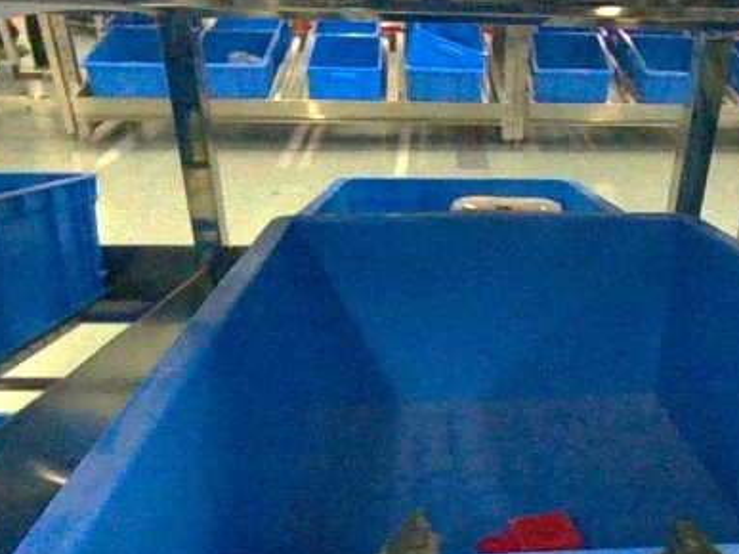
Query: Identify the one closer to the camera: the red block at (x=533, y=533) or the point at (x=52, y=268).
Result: the red block at (x=533, y=533)
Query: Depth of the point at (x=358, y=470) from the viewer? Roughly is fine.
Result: 58 cm
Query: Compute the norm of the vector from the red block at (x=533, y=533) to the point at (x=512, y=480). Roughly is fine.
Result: 13 cm
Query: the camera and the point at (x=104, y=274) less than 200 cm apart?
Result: yes
